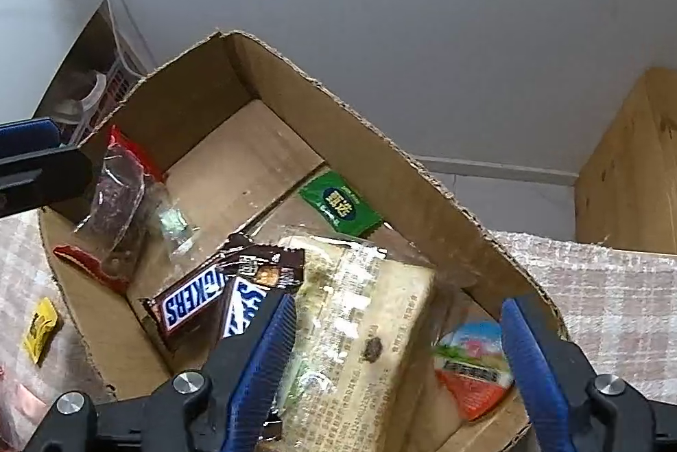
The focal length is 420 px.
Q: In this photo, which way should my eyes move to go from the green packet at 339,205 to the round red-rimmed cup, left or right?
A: Right.
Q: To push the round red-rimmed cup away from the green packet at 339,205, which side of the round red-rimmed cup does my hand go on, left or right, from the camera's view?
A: Left.
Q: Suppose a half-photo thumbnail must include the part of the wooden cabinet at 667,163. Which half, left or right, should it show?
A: Right.
